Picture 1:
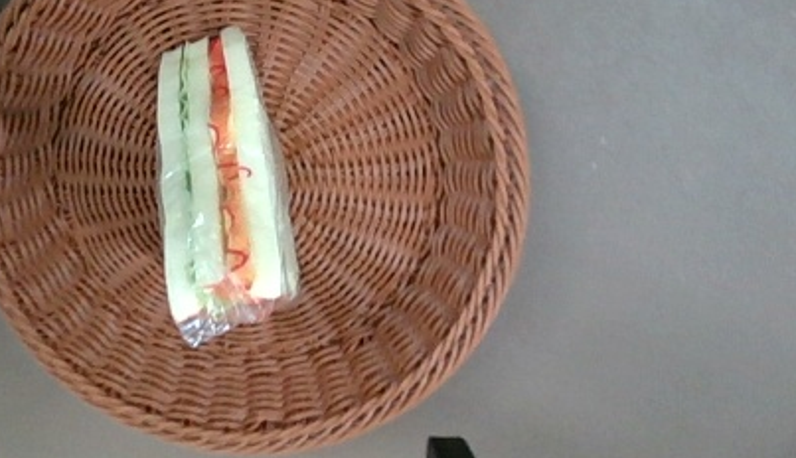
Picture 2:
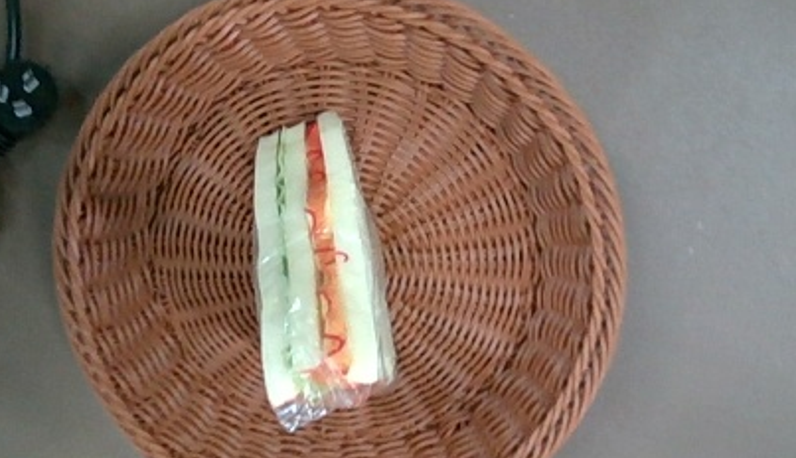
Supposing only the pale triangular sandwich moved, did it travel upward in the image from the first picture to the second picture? No.
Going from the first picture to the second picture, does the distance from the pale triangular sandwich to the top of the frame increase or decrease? Increase.
